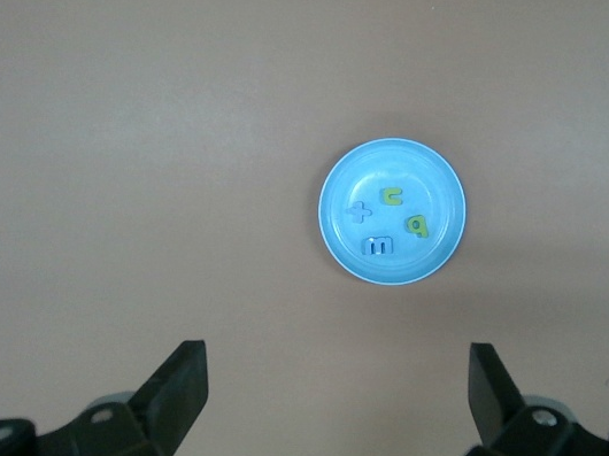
the blue plate breadth	20.0 centimetres
